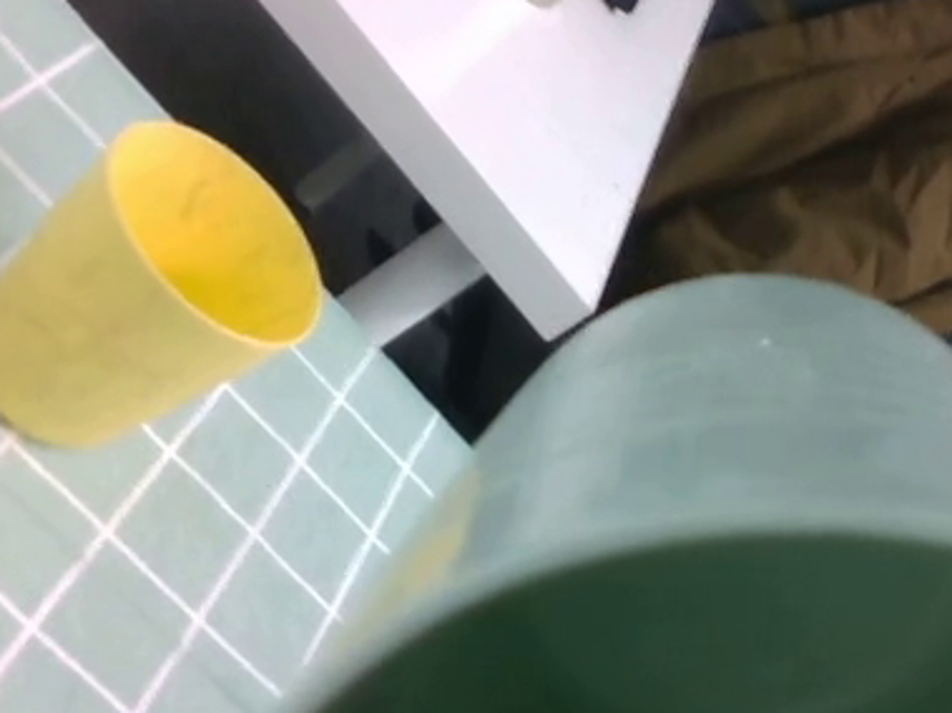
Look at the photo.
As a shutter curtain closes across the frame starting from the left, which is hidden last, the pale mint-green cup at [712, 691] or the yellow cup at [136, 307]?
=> The pale mint-green cup
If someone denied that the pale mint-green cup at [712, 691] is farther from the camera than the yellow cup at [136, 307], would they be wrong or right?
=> Right
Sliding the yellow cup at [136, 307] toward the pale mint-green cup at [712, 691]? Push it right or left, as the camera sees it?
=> Right
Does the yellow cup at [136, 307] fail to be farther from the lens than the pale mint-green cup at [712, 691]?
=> No
